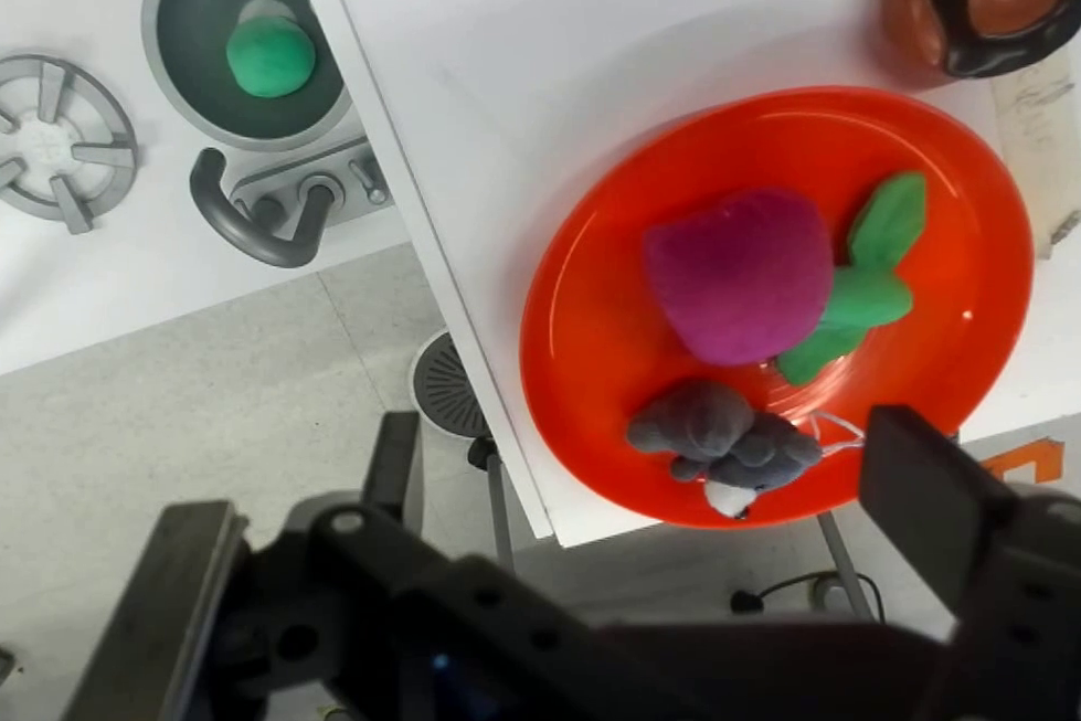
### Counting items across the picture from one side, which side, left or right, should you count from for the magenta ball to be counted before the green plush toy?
right

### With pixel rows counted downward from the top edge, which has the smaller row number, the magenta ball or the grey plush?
the magenta ball

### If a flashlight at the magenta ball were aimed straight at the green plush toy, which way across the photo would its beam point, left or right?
left

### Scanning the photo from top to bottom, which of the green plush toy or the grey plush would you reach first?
the green plush toy

